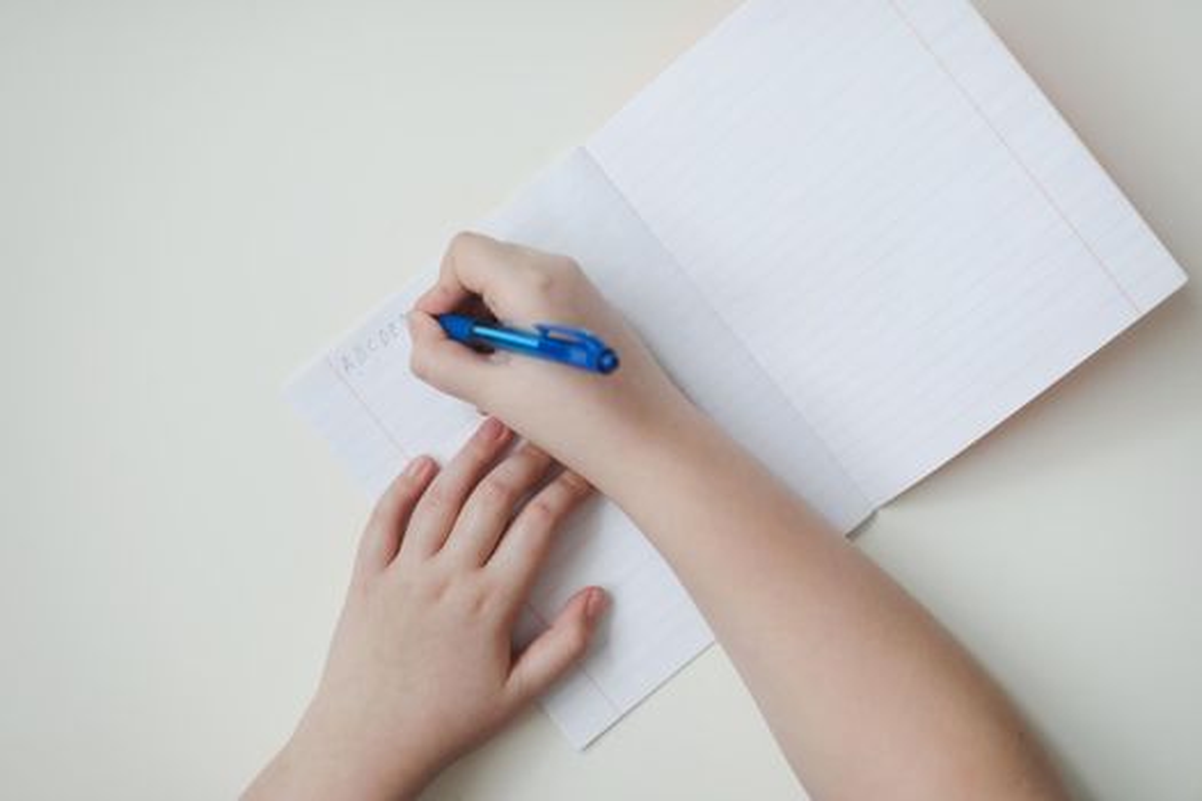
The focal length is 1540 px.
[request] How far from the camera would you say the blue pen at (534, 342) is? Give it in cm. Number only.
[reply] 64.1
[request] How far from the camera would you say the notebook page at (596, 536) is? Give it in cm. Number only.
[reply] 71.1
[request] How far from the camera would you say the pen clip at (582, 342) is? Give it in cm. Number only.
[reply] 63.2
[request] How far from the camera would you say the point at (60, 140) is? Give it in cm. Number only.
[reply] 73.8
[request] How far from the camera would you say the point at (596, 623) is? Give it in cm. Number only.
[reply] 71.1
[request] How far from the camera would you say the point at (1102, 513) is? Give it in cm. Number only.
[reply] 70.4
